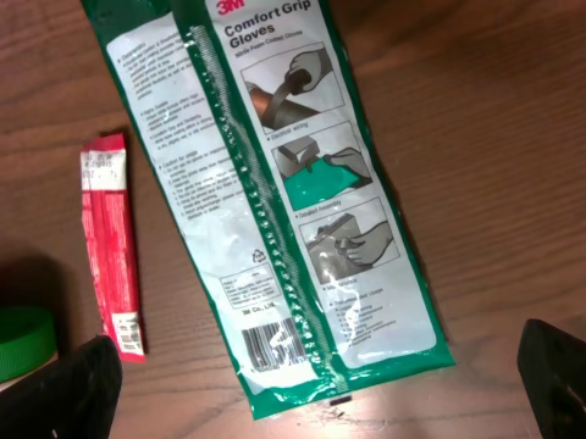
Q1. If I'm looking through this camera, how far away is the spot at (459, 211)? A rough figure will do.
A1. About 24 centimetres.

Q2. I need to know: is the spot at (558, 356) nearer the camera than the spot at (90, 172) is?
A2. Yes.

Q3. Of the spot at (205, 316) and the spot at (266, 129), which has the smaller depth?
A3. The spot at (266, 129).

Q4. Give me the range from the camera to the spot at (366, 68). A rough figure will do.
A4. About 23 centimetres.

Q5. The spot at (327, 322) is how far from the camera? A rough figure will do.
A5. About 24 centimetres.

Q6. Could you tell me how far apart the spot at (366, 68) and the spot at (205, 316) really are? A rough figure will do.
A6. About 19 centimetres.

